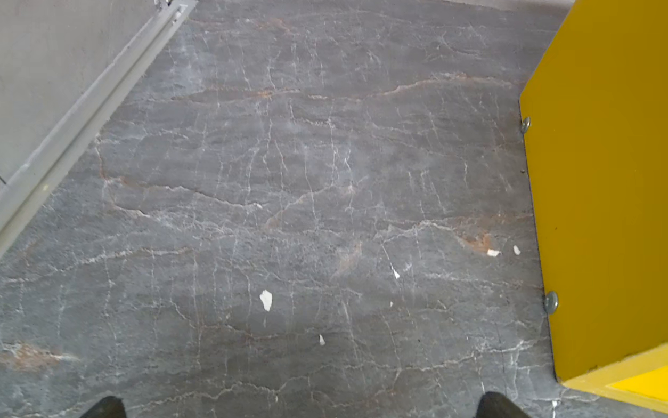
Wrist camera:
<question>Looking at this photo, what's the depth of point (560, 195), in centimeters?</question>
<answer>about 20.8 centimeters</answer>
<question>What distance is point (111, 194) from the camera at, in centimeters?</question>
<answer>about 21.1 centimeters</answer>
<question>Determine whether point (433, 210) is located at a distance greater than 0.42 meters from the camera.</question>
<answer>no</answer>
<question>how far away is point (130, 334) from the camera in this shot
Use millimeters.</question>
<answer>about 167 millimeters</answer>
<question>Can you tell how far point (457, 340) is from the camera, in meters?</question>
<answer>about 0.182 meters</answer>
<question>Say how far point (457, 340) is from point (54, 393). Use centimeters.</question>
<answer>about 19.1 centimeters</answer>
